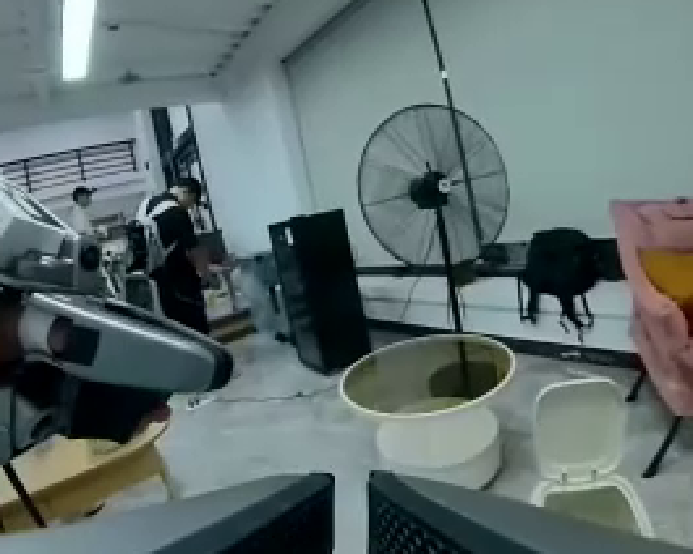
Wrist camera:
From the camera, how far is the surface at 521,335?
approximately 2.14m
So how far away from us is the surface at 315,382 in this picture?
approximately 2.49m
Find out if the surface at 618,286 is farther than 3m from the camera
no
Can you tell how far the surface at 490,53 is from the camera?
approximately 2.05m
